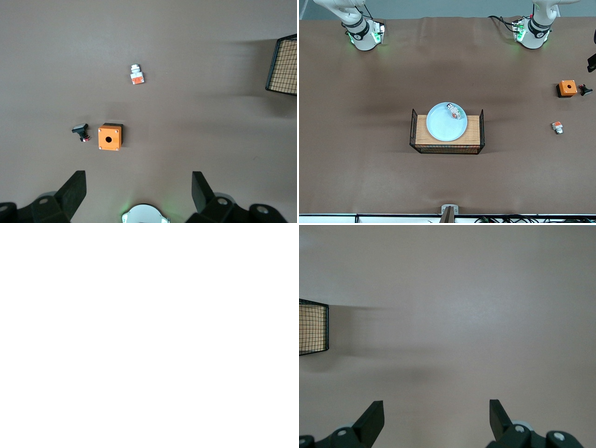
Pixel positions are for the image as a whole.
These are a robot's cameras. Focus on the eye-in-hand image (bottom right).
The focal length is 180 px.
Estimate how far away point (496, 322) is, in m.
0.625
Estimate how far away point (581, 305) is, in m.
0.624
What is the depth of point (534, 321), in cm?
62.6
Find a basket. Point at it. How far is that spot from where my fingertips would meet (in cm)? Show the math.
Where the fingertips would meet: at (436, 402), depth ~ 16.4 cm
Basket: at (312, 328), depth ~ 55.8 cm
Ahead = object depth - fingertip depth = 55.8 - 16.4 = 39.4 cm
Right of the fingertips ~ -41.6 cm
Down from the fingertips ~ -8.8 cm
Distance = sqrt(ahead**2 + right**2 + down**2) = sqrt(39.4**2 + (-41.6)**2 + (-8.8)**2) = 58.0 cm
